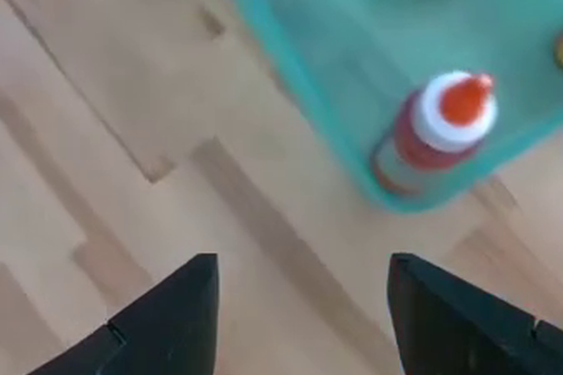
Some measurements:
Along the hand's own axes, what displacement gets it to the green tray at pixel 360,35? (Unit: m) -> right 0.044, up 0.031, forward 0.220
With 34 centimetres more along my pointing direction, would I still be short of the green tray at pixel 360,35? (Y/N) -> N
